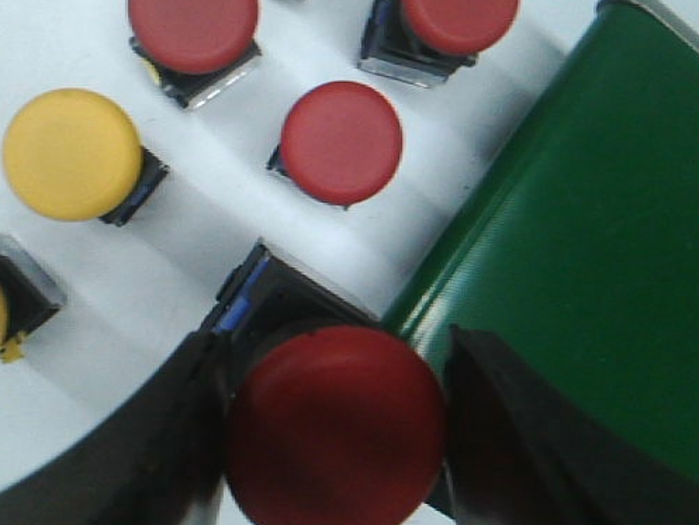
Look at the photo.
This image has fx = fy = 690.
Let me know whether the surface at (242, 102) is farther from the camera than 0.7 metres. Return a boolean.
False
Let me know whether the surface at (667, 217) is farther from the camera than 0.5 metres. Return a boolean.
False
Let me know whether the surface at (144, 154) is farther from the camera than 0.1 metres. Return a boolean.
True
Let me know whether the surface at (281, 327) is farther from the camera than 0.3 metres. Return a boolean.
False
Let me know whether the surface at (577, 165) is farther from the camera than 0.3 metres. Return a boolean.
False
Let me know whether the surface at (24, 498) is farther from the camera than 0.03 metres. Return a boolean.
True
